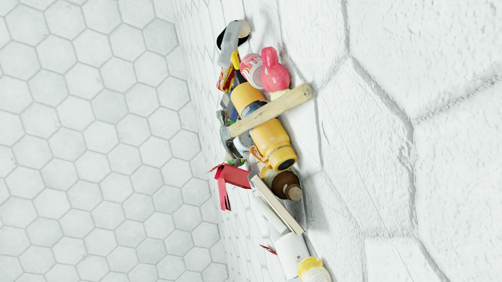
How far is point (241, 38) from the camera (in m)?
0.943
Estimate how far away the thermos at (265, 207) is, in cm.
101.8
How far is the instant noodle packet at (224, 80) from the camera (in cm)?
120.6
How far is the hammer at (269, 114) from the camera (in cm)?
77.4
